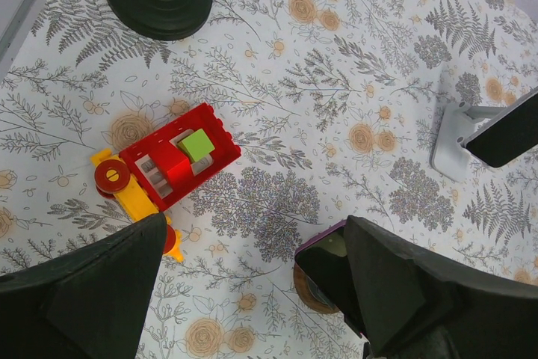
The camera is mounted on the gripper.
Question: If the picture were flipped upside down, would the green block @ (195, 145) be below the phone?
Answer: yes

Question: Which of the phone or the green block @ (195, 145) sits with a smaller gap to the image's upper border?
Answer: the green block

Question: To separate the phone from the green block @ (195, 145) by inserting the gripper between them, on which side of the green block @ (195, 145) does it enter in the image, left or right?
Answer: right

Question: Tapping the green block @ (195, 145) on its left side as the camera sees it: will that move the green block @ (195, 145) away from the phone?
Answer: no

